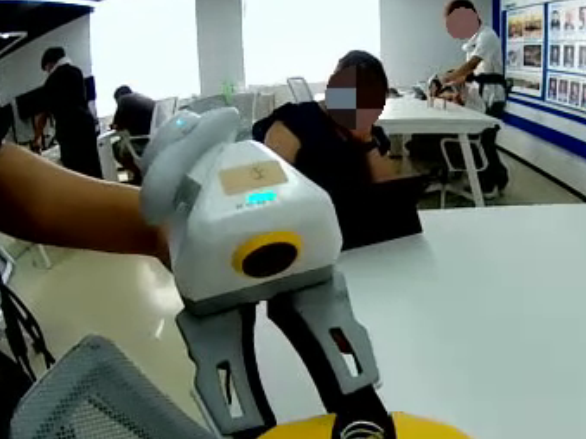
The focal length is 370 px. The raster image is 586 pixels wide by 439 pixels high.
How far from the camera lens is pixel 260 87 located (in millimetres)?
4489

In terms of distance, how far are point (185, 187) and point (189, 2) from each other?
5.160 m

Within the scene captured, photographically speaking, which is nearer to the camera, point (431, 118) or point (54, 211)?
point (54, 211)

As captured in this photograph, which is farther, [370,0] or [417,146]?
[370,0]

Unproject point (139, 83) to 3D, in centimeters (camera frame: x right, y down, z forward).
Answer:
(-224.6, -190.5, 460.8)

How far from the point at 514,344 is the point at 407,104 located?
2685 mm

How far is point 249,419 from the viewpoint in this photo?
0.480 feet

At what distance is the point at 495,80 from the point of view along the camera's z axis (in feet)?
7.317

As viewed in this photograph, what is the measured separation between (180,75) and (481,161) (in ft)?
13.071

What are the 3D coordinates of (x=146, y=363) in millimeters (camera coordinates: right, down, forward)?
(-696, 629, 1478)

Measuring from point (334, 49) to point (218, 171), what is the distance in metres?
4.666

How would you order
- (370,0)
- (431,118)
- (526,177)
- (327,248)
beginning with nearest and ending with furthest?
(327,248), (431,118), (526,177), (370,0)

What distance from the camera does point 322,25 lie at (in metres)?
4.159

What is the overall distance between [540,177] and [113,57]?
5.709 meters

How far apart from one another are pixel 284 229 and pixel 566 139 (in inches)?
143.15

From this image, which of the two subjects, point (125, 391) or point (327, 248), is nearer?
point (327, 248)

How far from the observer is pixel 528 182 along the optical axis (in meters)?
3.054

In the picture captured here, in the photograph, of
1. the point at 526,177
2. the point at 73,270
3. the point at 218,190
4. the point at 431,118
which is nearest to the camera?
the point at 218,190

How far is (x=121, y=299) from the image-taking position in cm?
198.7

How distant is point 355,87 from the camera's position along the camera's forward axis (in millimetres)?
1034

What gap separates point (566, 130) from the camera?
2642 mm

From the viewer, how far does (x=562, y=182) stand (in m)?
2.817

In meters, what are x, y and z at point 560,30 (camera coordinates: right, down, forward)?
(2.377, -1.879, 2.395)
